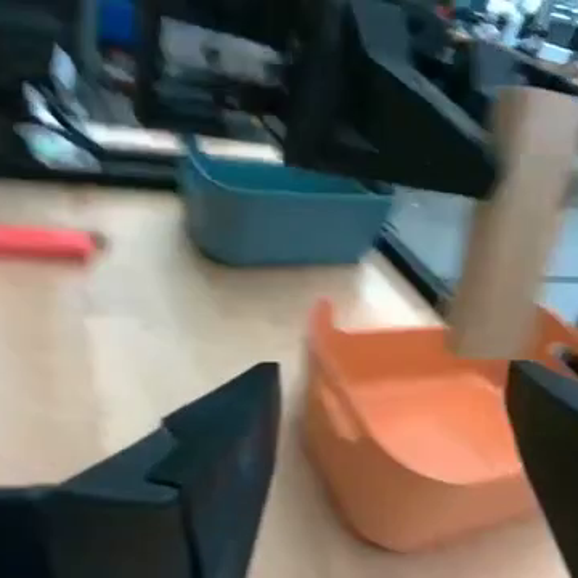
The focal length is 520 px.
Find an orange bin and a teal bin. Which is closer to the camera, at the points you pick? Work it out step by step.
Orange bin: at (410, 442), depth ≈ 34.1 cm
Teal bin: at (273, 215), depth ≈ 44.2 cm
Compare the depths: 34.1 < 44.2
Answer: orange bin
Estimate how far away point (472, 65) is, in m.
0.19
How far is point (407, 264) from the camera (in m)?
0.54
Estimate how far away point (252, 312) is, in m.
0.42
